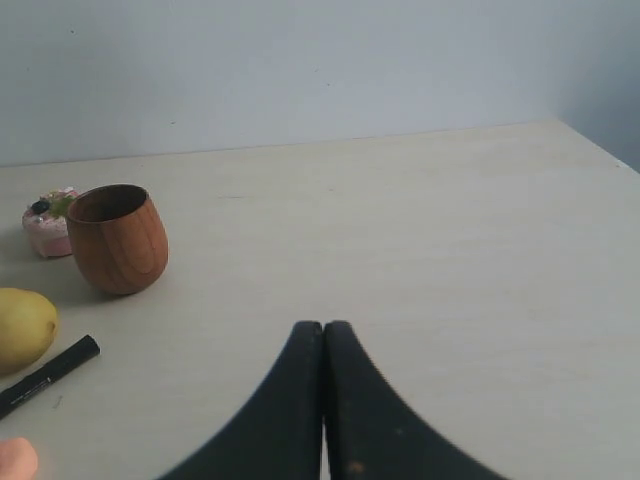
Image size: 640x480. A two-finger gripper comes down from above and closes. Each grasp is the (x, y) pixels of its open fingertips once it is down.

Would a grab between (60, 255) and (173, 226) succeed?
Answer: Yes

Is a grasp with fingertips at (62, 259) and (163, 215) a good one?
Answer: Yes

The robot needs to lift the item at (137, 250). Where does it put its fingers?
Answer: [[58, 250], [171, 219]]

